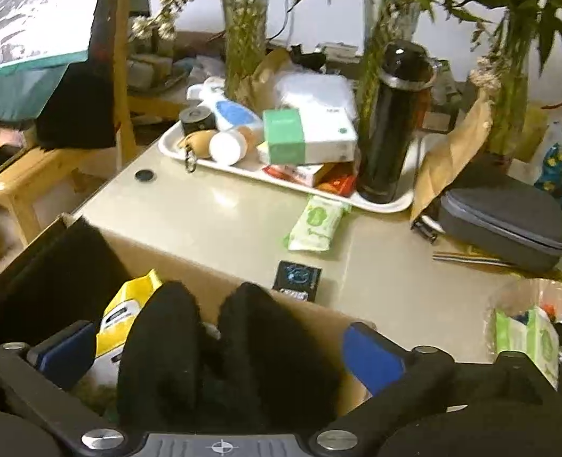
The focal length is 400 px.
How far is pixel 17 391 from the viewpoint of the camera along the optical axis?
0.059 meters

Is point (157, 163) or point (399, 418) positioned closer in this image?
point (399, 418)

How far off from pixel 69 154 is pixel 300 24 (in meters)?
0.806

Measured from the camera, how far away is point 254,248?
520 mm

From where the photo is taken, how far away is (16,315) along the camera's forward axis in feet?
0.817

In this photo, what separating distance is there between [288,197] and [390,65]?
0.806ft

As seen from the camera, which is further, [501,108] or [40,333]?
[501,108]

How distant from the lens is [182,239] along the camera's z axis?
0.524m

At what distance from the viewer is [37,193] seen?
2.284 ft

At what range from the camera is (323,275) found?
1.634ft

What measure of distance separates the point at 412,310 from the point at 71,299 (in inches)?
14.90

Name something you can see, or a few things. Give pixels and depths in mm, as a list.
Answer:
- box [174, 259]: 274 mm

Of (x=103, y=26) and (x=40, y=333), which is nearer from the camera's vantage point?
(x=40, y=333)

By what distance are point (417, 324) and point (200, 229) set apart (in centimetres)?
31.0

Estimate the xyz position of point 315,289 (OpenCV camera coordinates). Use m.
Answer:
(0.039, 0.068, 0.446)

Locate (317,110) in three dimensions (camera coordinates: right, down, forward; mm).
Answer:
(61, -185, 613)

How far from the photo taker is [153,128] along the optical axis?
46.68 inches

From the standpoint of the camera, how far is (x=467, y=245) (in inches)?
21.53
